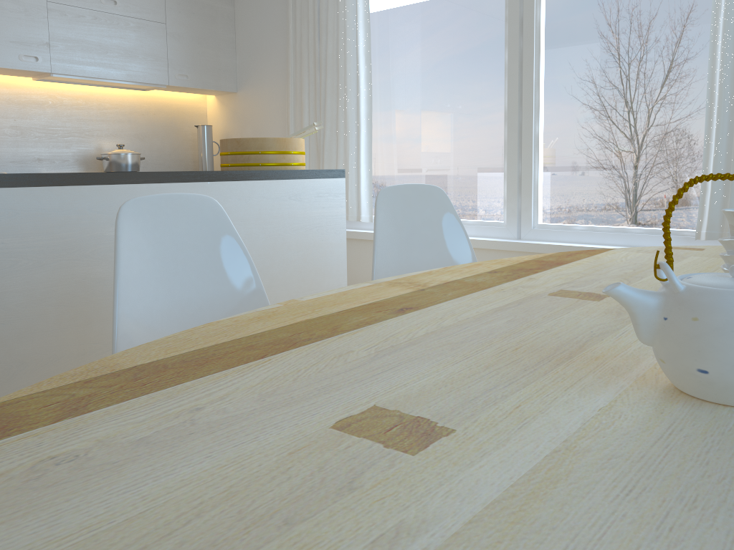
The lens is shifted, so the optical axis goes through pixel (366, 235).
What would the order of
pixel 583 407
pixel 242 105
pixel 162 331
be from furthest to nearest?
pixel 242 105, pixel 162 331, pixel 583 407

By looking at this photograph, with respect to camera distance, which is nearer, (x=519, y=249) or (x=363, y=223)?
(x=519, y=249)

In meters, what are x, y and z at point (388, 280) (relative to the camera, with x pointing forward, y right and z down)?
(1.26, 0.04, 0.09)

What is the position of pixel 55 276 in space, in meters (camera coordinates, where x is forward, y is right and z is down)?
(1.90, -0.93, 0.13)

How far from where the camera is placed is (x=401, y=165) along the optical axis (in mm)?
4051

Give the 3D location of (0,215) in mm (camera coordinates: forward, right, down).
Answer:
(1772, -1024, -53)

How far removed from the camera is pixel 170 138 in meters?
4.89

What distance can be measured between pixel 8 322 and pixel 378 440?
1649mm

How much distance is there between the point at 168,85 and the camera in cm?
442

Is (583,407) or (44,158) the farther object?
(44,158)

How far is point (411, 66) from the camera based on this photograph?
12.9 feet

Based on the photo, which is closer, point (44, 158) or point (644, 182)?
point (644, 182)

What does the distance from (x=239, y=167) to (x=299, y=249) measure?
0.43 meters

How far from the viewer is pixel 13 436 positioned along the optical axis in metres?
0.53

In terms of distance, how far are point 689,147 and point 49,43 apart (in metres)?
3.58

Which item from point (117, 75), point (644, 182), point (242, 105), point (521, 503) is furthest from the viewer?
point (242, 105)

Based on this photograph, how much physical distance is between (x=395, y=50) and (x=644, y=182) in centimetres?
174

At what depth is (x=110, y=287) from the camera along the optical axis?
2035mm

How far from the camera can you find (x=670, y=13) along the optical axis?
2981mm

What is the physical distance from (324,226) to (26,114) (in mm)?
2484

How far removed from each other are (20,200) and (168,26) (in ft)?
9.60

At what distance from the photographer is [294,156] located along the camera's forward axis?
2.75 meters

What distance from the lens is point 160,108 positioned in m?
4.80
